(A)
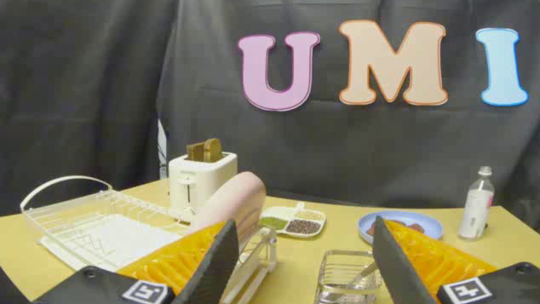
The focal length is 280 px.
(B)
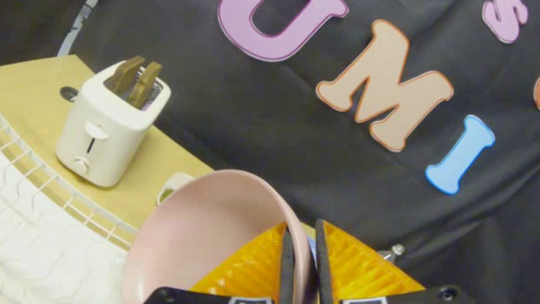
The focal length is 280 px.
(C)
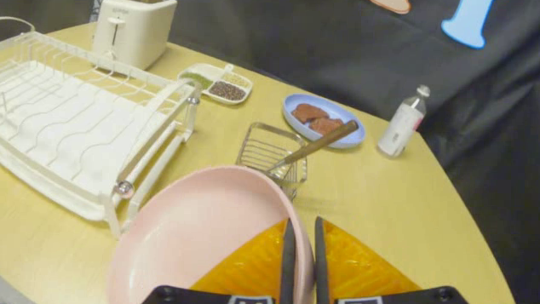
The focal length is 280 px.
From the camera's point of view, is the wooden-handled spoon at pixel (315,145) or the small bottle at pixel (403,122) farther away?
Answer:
It would be the small bottle.
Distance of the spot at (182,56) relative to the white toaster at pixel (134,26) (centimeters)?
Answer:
The distance is about 30.6 centimetres.
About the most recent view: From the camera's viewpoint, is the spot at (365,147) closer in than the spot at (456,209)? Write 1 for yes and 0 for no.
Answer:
0
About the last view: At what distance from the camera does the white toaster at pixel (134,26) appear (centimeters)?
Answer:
Close to 44.1 centimetres.
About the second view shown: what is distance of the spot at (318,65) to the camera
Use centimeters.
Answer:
72.2 centimetres.
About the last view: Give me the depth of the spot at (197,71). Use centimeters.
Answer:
Its depth is about 65.3 centimetres.
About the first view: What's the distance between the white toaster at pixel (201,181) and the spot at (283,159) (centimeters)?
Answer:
Somewhere around 44.2 centimetres.
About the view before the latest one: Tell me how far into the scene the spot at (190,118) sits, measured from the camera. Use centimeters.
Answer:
80.0 centimetres or so.
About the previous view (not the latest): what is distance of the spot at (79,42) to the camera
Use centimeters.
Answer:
Its depth is about 69.7 centimetres.
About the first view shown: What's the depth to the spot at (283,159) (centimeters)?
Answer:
98.8 centimetres, roughly.
